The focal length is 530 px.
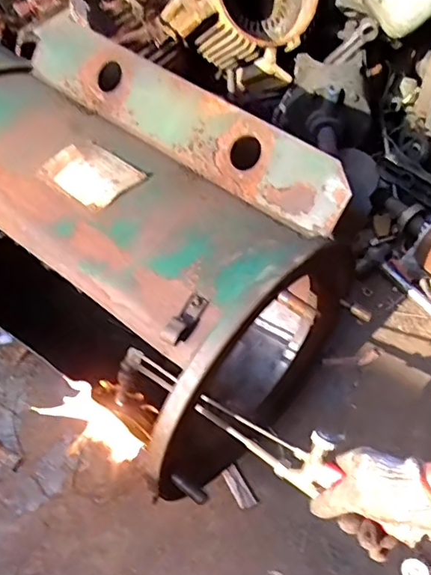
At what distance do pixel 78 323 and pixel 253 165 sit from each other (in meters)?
0.335

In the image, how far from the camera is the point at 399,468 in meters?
0.483

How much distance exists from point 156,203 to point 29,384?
47.6 cm

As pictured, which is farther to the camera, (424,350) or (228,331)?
(424,350)

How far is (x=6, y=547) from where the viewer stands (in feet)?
2.511

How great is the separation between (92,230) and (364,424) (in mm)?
540

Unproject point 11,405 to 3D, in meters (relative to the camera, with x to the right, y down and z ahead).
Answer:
(-0.336, 0.198, 0.890)

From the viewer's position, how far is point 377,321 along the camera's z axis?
0.937 metres

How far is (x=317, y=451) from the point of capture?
55.3 cm

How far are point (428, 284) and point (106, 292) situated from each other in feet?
2.093

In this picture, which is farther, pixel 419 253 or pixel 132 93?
pixel 419 253

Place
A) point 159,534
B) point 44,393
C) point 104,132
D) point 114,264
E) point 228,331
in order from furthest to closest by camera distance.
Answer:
point 44,393, point 159,534, point 104,132, point 114,264, point 228,331

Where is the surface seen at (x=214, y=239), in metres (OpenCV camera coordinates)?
(0.000, -0.048, 0.556)

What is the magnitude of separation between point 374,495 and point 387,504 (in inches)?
0.60

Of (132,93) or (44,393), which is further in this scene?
(44,393)

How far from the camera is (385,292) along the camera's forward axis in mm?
965

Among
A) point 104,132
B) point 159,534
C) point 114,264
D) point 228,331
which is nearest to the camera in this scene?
point 228,331

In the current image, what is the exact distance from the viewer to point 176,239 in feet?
1.831

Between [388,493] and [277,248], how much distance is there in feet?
0.868

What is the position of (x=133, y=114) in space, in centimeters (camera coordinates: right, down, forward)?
(-10.3, -22.0, 71.5)

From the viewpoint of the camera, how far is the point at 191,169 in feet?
2.160

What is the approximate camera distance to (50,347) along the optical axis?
0.786m

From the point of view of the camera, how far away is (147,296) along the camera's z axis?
0.536 metres
